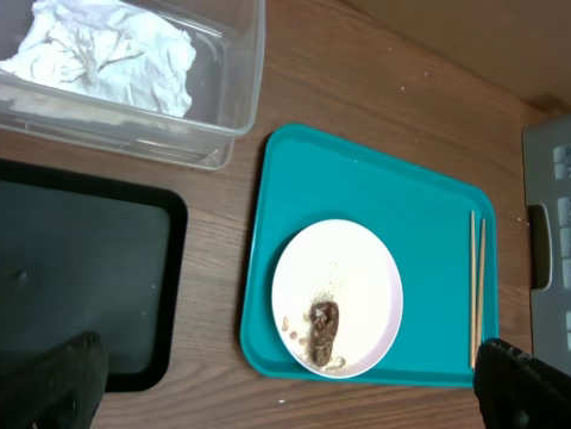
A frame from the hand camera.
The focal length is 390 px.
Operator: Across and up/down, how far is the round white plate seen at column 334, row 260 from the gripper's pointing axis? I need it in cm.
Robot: Go 5.2 cm right and 19.1 cm down.
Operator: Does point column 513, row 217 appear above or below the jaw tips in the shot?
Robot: In the shot, point column 513, row 217 is above the jaw tips.
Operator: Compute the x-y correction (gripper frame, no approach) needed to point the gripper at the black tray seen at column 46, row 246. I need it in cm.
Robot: You'd move 22.8 cm left and 11.0 cm down.
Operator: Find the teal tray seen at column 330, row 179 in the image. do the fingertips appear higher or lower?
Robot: In the image, the fingertips appear lower than the teal tray seen at column 330, row 179.
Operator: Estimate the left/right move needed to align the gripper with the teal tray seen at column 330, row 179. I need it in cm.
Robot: Close to 4.9 cm right.
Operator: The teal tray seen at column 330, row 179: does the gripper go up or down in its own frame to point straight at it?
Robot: Move down.
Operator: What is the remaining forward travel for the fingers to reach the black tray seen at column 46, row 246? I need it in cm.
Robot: 23.6 cm in the pointing direction.
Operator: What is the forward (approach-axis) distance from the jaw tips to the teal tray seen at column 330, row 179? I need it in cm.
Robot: 41.2 cm ahead.
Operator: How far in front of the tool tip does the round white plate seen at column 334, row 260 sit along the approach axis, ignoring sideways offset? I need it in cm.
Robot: I'd say 33.9 cm.
